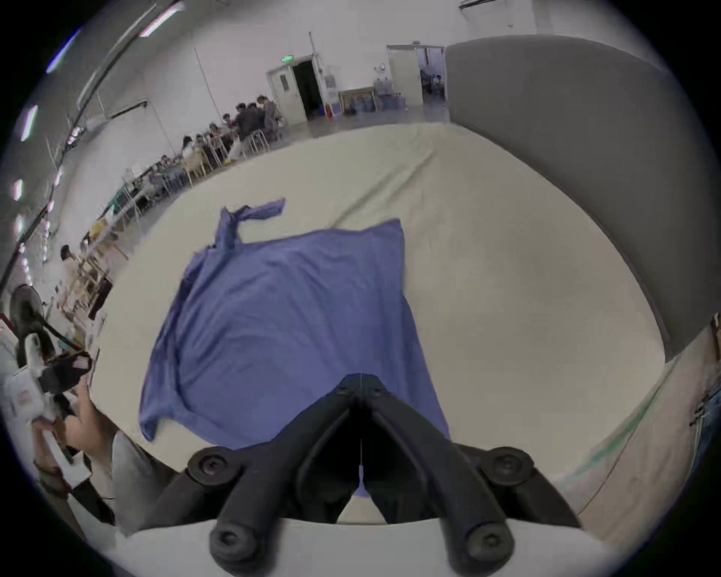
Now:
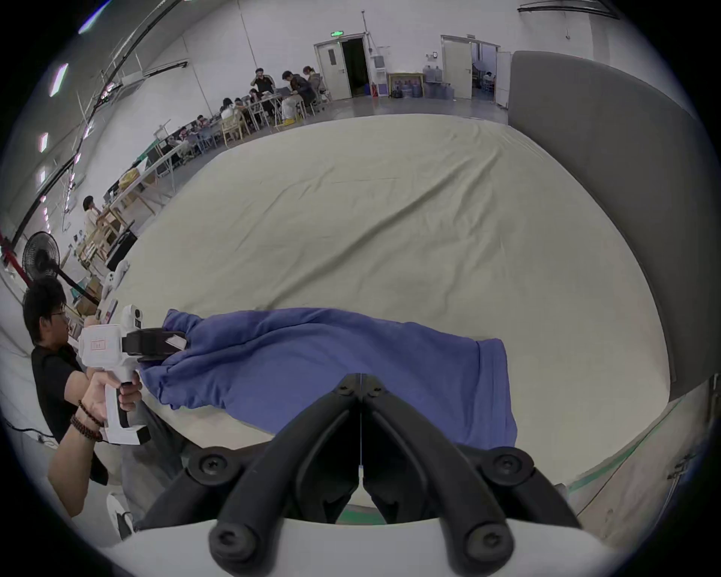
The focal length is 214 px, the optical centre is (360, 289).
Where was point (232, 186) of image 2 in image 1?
[189, 229]
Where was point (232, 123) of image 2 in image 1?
[194, 161]
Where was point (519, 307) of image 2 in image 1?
[445, 302]
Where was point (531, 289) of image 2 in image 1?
[461, 280]
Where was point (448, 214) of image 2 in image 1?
[371, 223]
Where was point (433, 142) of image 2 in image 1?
[368, 154]
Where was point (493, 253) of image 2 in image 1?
[416, 252]
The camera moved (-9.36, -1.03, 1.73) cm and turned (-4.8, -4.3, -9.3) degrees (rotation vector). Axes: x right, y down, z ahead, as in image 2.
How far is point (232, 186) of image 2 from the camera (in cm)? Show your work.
Match in image 1: (189, 229)
Lens distortion: too large to triangulate
Estimated depth ≈ 64.4 cm
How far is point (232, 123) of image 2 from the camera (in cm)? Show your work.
Match in image 1: (194, 161)
Lens distortion: too large to triangulate
Estimated depth ≈ 334.2 cm
